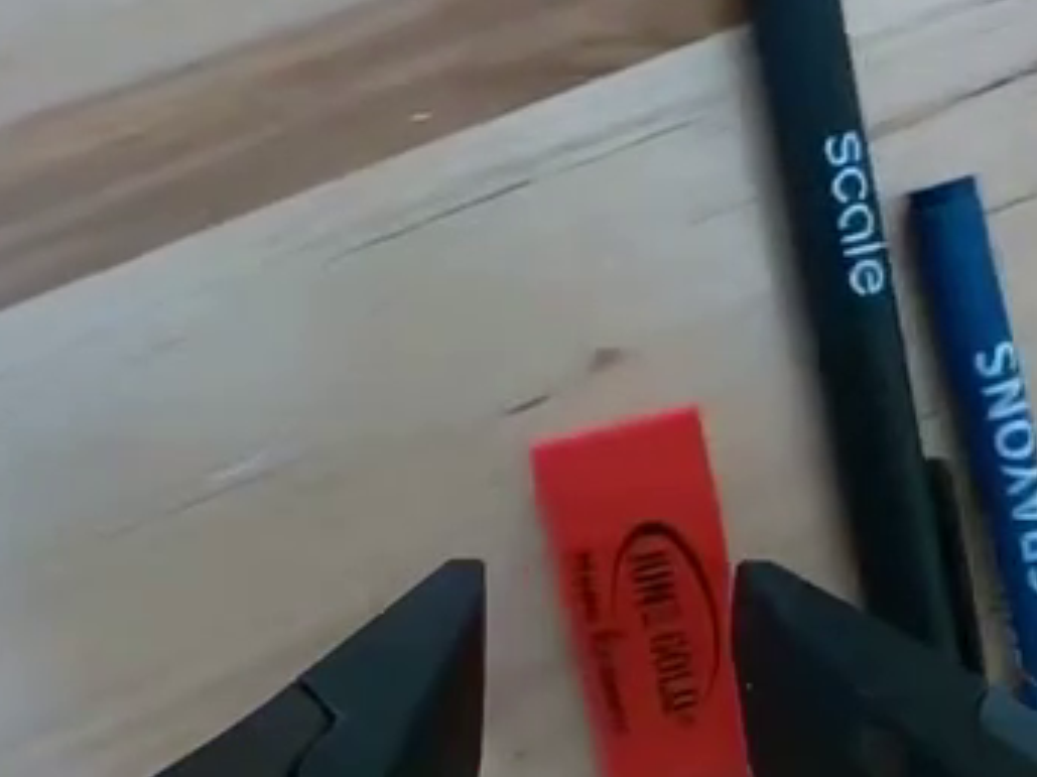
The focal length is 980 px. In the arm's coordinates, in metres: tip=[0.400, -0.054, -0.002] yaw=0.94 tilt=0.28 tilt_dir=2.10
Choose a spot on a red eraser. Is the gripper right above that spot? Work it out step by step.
Red eraser: pixel (639, 615)
Spot straight below the gripper: (618, 600)
Offset right in the image ≈ 0.003 m
Offset up in the image ≈ -0.002 m
Image right, in the arm's axes = (cos(yaw), sin(yaw)) = (cos(0.94), sin(0.94)) = (0.590, 0.808)
Image up, in the arm's axes = (-sin(yaw), cos(yaw)) = (-0.808, 0.590)
Move = offset right × image right + offset up × image up = 0.003 × (0.590, 0.808) + (-0.002) × (-0.808, 0.590) = (0.003, 0.001) m
Goal = tip + move = (0.400, -0.054) + (0.003, 0.001) = (0.403, -0.053) m
Distance to move = √(0.003² + 0.001²) = 0.003 m
Lined up (within 0.02 m)? 0.003 < 0.02, so yes
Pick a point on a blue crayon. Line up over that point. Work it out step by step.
Blue crayon: pixel (999, 464)
Spot straight below the gripper: (618, 600)
Offset right in the image ≈ 0.045 m
Offset up in the image ≈ 0.016 m
Image right, in the arm's axes = (cos(yaw), sin(yaw)) = (cos(0.94), sin(0.94)) = (0.590, 0.808)
Image up, in the arm's axes = (-sin(yaw), cos(yaw)) = (-0.808, 0.590)
Move = offset right × image right + offset up × image up = 0.045 × (0.590, 0.808) + 0.016 × (-0.808, 0.590) = (0.014, 0.046) m
Goal = tip + move = (0.400, -0.054) + (0.014, 0.046) = (0.414, -0.008) m
Distance to move = √(0.014² + 0.046²) = 0.048 m
Lined up before the move (within 0.02 m)? 0.048 ≥ 0.02, so no
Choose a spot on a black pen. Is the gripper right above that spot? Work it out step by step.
Black pen: pixel (832, 249)
Spot straight below the gripper: (618, 600)
Offset right in the image ≈ 0.024 m
Offset up in the image ≈ 0.041 m
Image right, in the arm's axes = (cos(yaw), sin(yaw)) = (cos(0.94), sin(0.94)) = (0.590, 0.808)
Image up, in the arm's axes = (-sin(yaw), cos(yaw)) = (-0.808, 0.590)
Move = offset right × image right + offset up × image up = 0.024 × (0.590, 0.808) + 0.041 × (-0.808, 0.590) = (-0.019, 0.044) m
Goal = tip + move = (0.400, -0.054) + (-0.019, 0.044) = (0.381, -0.010) m
Distance to move = √((-0.019)² + 0.044²) = 0.048 m
Lined up (within 0.02 m)? 0.048 ≥ 0.02, so no
